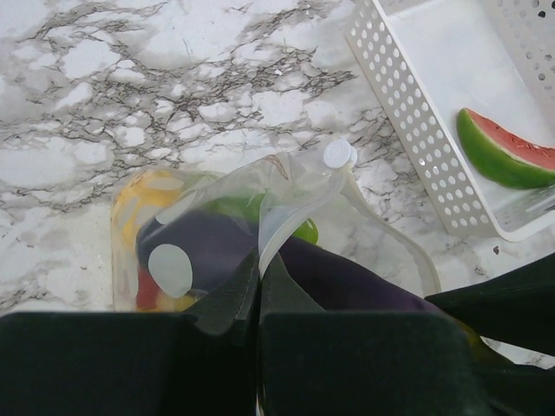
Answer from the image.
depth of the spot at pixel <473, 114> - 384 millimeters
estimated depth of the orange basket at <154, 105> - No orange basket in view
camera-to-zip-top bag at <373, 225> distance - 369 millimeters
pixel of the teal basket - Not in this picture
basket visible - True
